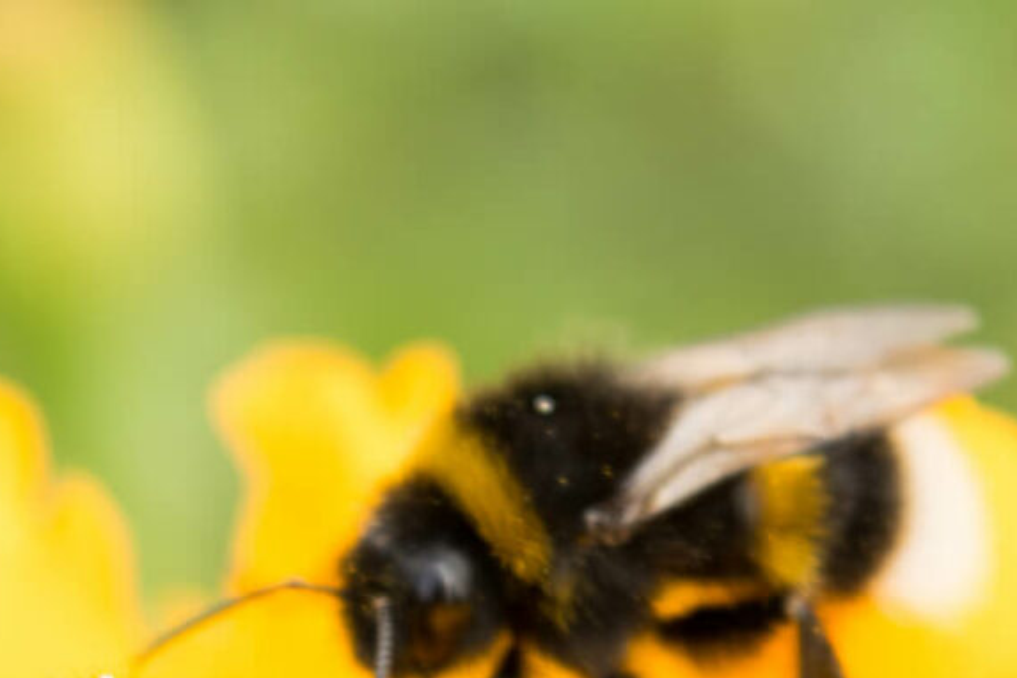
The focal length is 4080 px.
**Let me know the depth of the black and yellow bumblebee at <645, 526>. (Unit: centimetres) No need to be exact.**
9

